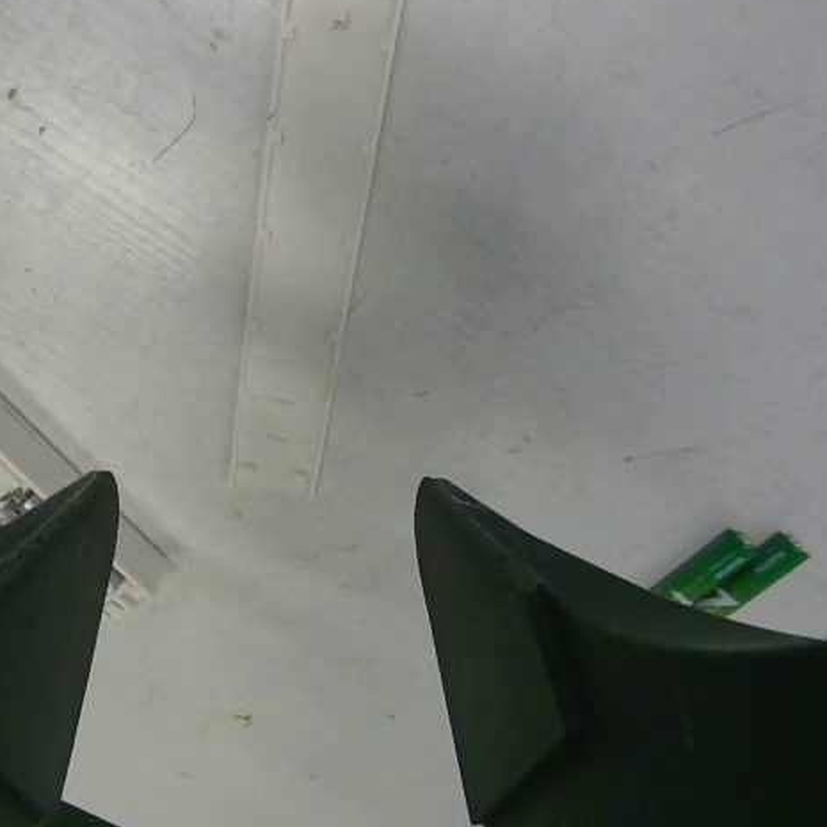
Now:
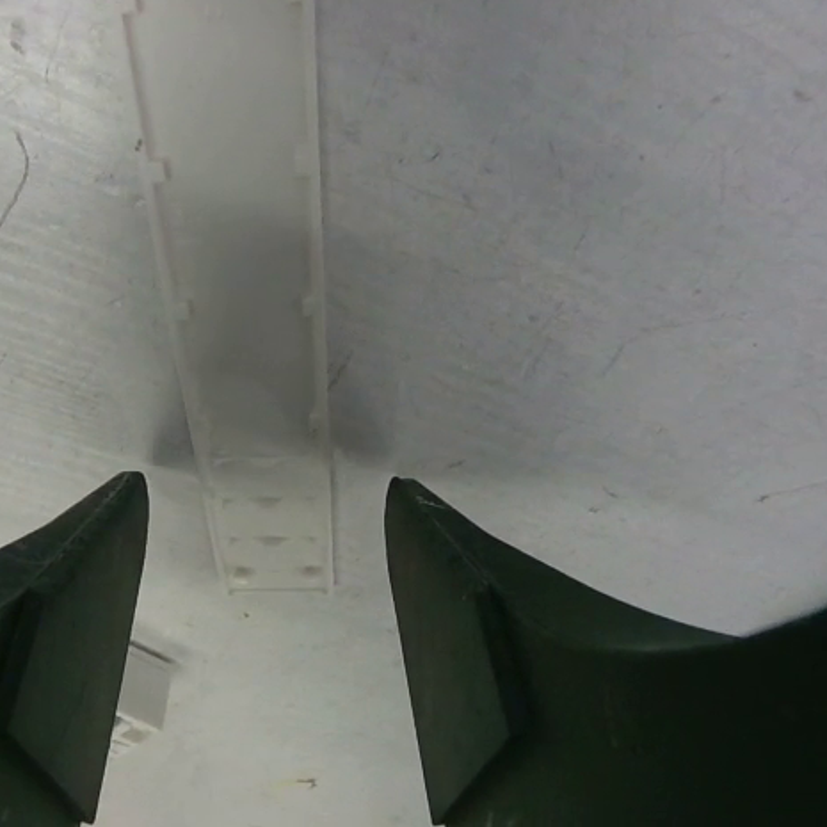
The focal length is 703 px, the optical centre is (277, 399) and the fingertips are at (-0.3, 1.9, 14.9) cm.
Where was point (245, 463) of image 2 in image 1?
[274, 367]
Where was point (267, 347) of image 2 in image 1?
[313, 275]
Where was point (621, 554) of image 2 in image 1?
[529, 495]
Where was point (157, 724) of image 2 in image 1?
[148, 600]
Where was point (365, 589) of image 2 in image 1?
[337, 502]
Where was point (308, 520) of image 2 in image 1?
[308, 426]
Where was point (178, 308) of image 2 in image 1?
[262, 232]
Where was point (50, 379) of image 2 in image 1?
[155, 274]
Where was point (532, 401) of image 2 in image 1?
[479, 349]
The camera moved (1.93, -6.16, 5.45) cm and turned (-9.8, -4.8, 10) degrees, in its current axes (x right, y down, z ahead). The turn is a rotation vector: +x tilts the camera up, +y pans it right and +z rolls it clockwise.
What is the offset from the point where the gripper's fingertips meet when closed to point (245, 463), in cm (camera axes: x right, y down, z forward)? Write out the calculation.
In image 1: (274, 367)
Lens distortion: small
With the camera's turn undone = (274, 367) rotated by (9.8, 4.8, -10) degrees = (317, 240)
Parallax in y = 240 - 463 = -223 px
Pixels from centre = 240 - 399 = -159 px
Depth = (focal length × move down - pixels from centre × move ahead) / parallax = (703 × (-6.16) - (-159) × 5.45) / (-223) = (-4330.48 - (-866.55)) / (-223) = -3463.93 / (-223) = 15.5 cm
Right of the camera = (x - centre x) × depth / focal length = (245 - 277) × 15.5 / 703 = -0.7 cm
Down from the camera = (y - centre y) × depth / focal length = (463 - 399) × 15.5 / 703 = 1.4 cm
Offset = (right, down, depth) - fingertips = (-0.7, 1.4, 15.5) - (-0.3, 1.9, 14.9) = (-0.4, -0.5, 0.6) cm
Is that point where the fingertips would close? maybe
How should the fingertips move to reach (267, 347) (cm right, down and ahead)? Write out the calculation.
In image 1: (313, 275)
Lens distortion: small
With the camera's turn undone = (313, 275) rotated by (9.8, 4.8, -10) degrees = (341, 135)
Parallax in y = 135 - 347 = -212 px
Pixels from centre = 135 - 399 = -264 px
Depth = (focal length × move down - pixels from centre × move ahead) / parallax = (703 × (-6.16) - (-264) × 5.45) / (-212) = (-4330.48 - (-1438.8)) / (-212) = -2891.68 / (-212) = 13.6 cm
Right of the camera = (x - centre x) × depth / focal length = (267 - 277) × 13.6 / 703 = -0.2 cm
Down from the camera = (y - centre y) × depth / focal length = (347 - 399) × 13.6 / 703 = -1.0 cm
Offset = (right, down, depth) - fingertips = (-0.2, -1.0, 13.6) - (-0.3, 1.9, 14.9) = (0.1, -2.9, -1.3) cm
Is that point where the fingertips would close? no
